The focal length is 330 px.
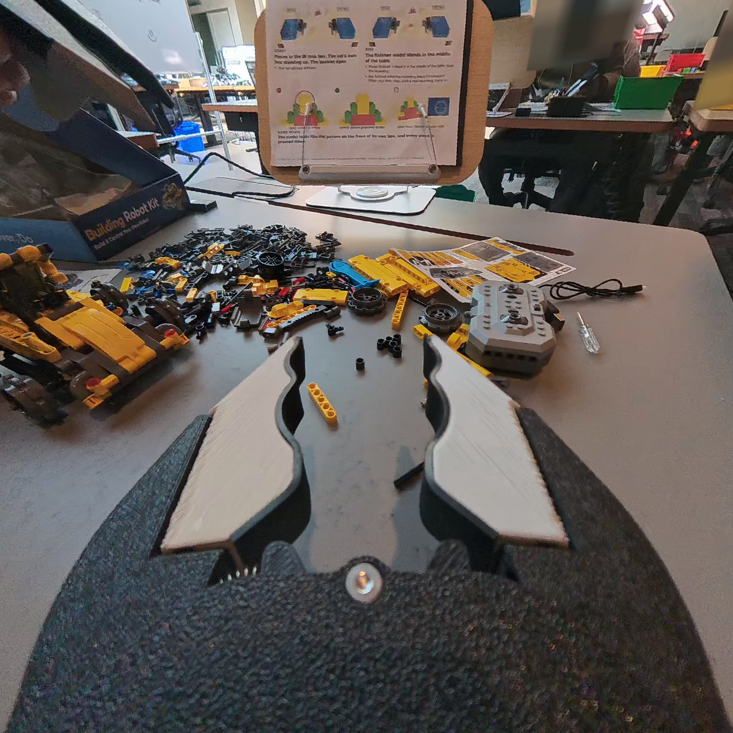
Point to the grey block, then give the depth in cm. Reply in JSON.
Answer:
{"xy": [511, 323], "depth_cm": 25.8}

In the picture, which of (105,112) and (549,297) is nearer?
(549,297)

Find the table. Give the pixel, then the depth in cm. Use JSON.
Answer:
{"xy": [654, 447], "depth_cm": 21.3}

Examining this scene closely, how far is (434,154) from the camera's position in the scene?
0.49 meters

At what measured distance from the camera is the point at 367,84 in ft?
1.60

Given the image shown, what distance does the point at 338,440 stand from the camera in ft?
0.73

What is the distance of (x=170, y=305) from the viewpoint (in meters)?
0.30

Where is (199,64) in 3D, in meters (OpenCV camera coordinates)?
(-1.412, -2.548, 2.829)

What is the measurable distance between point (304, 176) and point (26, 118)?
0.31 m

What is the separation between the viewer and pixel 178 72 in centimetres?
271.0

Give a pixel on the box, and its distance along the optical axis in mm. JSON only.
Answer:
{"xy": [79, 221], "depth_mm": 413}

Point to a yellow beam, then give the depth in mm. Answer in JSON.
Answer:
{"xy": [322, 403], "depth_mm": 238}

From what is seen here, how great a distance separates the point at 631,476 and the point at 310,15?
674mm

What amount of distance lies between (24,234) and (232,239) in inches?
10.10

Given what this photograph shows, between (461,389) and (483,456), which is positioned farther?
(461,389)

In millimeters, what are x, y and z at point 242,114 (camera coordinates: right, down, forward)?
(-784, -1583, 2104)

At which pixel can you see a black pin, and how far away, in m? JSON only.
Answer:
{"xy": [408, 474], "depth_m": 0.196}

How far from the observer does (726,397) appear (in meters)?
0.24

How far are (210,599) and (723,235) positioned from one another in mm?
3174

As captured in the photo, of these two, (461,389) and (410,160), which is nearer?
(461,389)

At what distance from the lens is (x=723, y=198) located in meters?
2.62

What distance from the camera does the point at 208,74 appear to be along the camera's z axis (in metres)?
2.88
